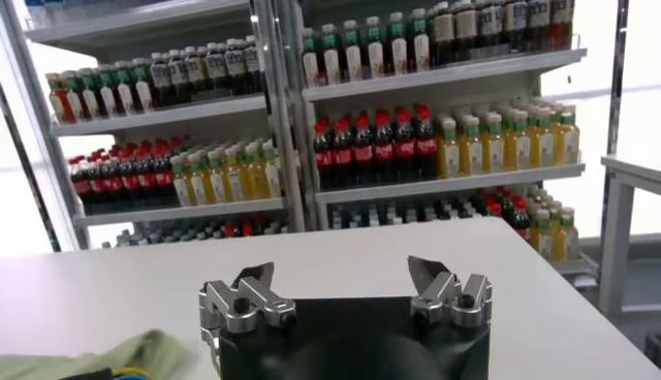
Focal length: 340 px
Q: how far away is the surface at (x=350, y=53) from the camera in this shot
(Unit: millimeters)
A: roughly 1127 mm
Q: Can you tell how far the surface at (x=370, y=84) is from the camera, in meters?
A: roughly 1.112 m
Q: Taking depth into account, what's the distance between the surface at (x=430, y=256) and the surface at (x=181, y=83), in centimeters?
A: roughly 110.9 cm
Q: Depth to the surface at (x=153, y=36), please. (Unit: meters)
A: roughly 1.404 m
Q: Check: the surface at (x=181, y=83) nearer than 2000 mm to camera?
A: yes
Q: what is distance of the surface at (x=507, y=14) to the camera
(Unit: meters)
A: roughly 1.048 m
